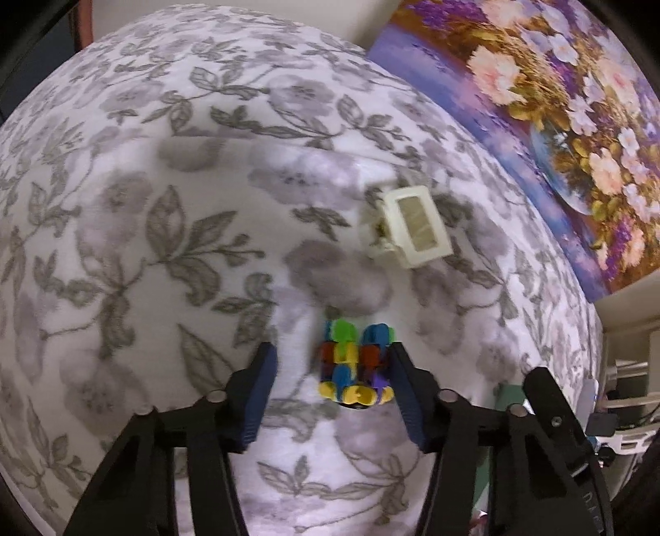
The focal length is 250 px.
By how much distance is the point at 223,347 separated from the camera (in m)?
0.12

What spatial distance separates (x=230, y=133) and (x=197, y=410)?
17.9cm

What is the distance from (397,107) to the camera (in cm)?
21.9

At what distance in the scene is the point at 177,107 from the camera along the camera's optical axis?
145 mm

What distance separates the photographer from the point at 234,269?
0.14 meters

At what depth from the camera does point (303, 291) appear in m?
0.14

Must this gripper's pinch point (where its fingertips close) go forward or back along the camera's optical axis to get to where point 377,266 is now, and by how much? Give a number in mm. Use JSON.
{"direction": "forward", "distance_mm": 32}

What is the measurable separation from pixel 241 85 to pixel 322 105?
7.9 centimetres

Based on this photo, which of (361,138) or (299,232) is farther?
(361,138)

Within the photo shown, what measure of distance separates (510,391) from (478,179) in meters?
0.22

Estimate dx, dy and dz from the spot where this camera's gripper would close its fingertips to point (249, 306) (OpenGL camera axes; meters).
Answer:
(-0.043, 0.022, -0.003)

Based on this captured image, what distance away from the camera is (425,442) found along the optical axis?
62 millimetres

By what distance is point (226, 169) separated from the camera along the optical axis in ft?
0.47

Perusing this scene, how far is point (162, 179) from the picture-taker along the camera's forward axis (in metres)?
0.13

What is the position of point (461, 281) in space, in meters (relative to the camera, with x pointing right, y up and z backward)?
(0.106, 0.001, -0.183)

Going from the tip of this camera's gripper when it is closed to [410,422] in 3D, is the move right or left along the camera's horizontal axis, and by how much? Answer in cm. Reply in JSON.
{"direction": "right", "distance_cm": 3.0}

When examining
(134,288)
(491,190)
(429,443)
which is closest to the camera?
(429,443)

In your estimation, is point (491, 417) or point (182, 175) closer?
point (491, 417)

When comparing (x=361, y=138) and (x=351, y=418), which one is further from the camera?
(x=361, y=138)

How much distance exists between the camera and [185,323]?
12.0cm

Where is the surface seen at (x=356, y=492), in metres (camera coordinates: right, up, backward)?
(0.018, -0.137, -0.122)

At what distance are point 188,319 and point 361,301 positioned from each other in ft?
0.33

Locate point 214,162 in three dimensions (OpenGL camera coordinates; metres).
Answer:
(-0.075, 0.079, -0.140)

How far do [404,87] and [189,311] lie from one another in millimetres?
335

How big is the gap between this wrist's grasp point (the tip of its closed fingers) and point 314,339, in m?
0.01

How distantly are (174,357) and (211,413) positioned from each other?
0.220ft

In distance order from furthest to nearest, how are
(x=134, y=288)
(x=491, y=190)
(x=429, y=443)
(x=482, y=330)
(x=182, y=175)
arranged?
(x=491, y=190), (x=482, y=330), (x=182, y=175), (x=134, y=288), (x=429, y=443)
